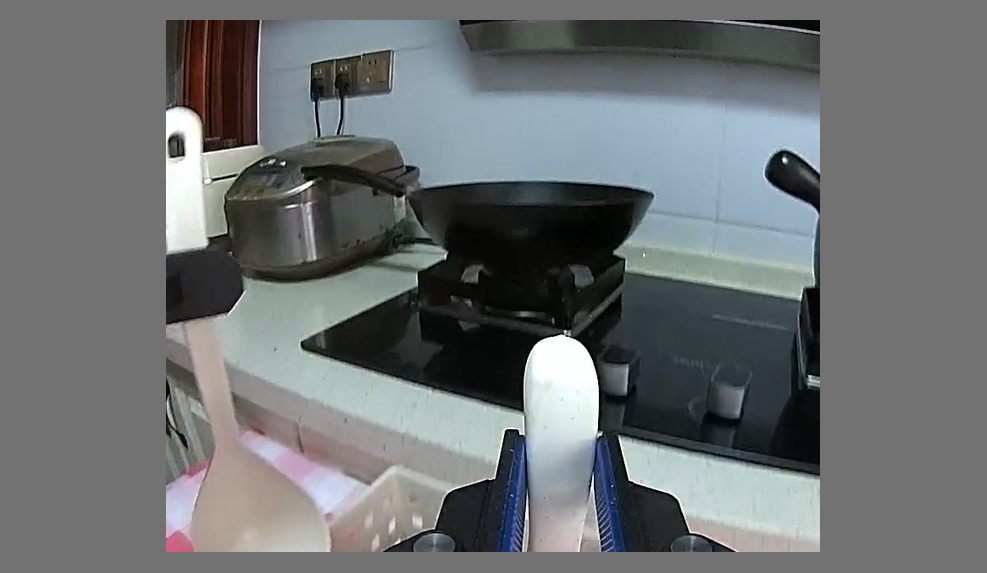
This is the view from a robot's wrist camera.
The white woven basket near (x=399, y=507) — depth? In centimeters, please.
About 27.7 cm
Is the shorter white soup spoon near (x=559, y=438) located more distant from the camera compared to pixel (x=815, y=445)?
No
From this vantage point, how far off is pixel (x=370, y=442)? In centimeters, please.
About 43.9 cm
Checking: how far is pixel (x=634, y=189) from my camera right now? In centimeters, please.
About 67.6 cm
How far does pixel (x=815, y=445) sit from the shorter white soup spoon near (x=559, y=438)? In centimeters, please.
About 36.3 cm
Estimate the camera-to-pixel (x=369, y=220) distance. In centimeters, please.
About 88.4 cm
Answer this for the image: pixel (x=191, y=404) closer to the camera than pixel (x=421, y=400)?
No
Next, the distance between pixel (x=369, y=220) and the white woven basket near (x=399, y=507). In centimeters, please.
About 67.1 cm
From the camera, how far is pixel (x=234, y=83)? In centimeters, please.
About 122.9 cm
